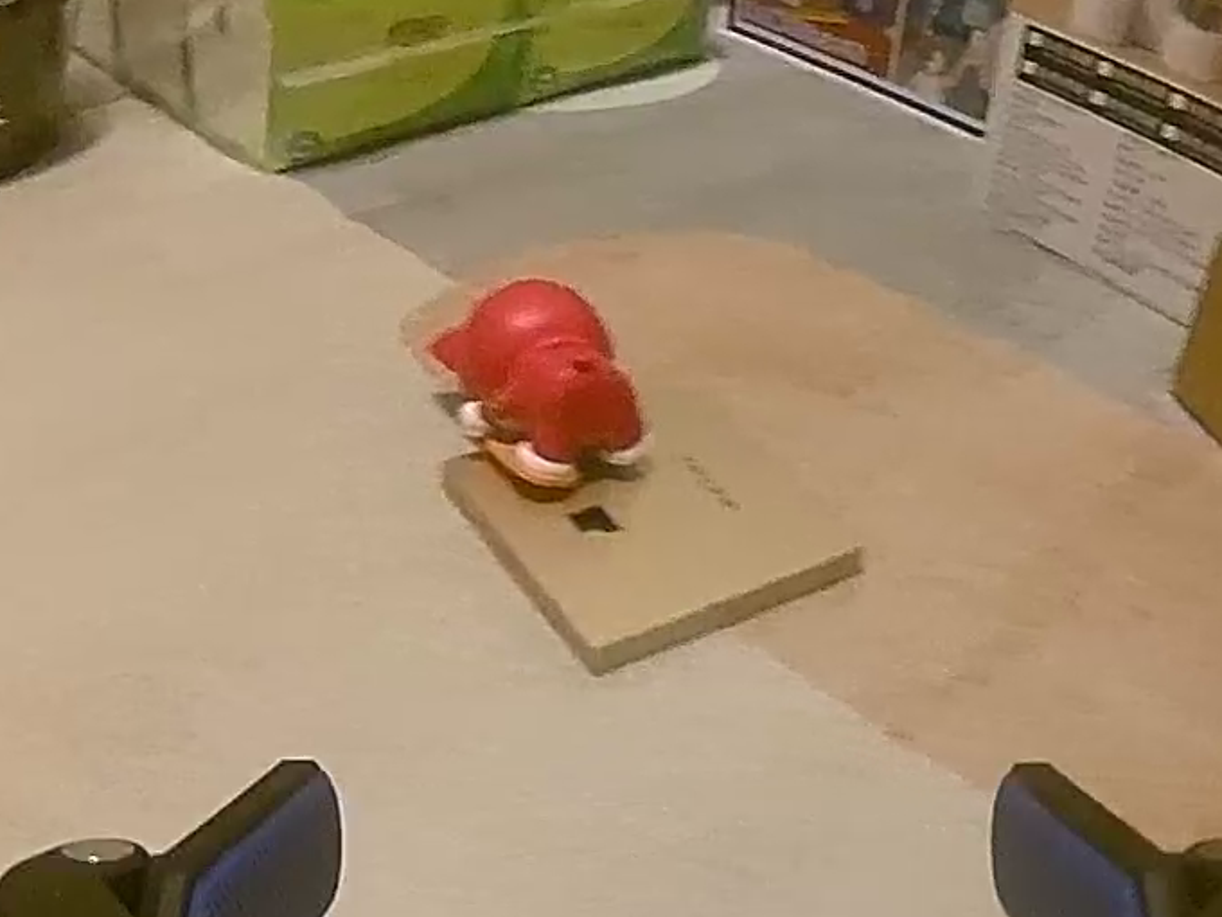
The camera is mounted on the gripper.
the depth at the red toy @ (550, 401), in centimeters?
Approximately 36.0 centimeters.
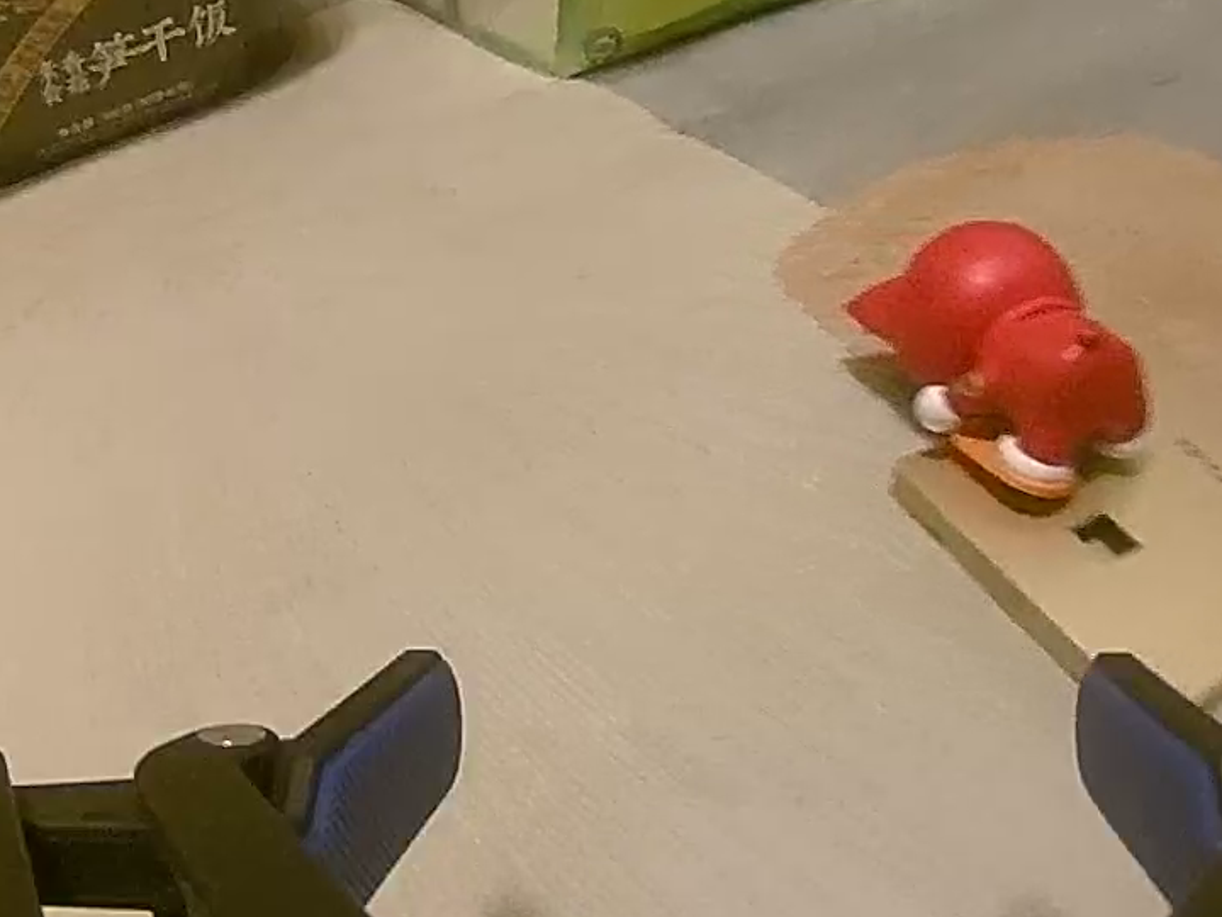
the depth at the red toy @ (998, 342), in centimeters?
Approximately 26.9 centimeters.
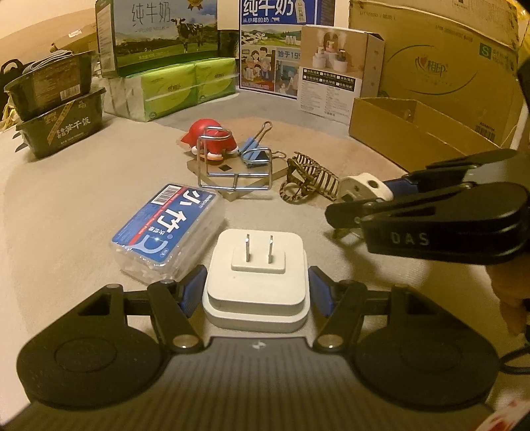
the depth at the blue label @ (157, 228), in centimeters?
Approximately 15.7 centimeters.
